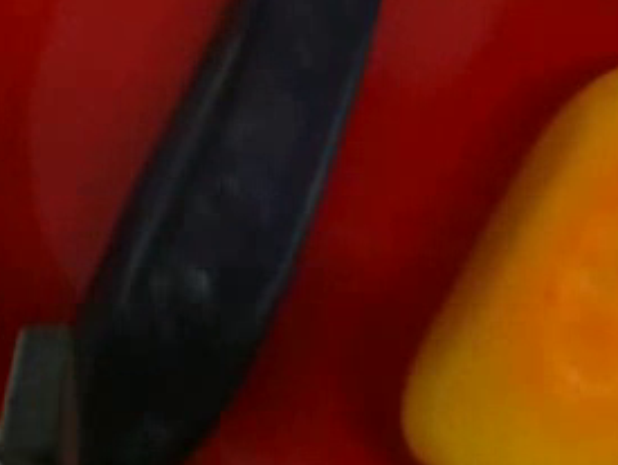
shallower of the spot at (506, 299) and the spot at (423, 81):
The spot at (506, 299).
the spot at (367, 443) depth from viewpoint:
32.8 centimeters.
the spot at (493, 302) depth from viewpoint:
29.4 centimeters.
measured depth of the spot at (46, 250):
33.3 centimeters.
the spot at (201, 463) z-depth:
32.5 centimeters.
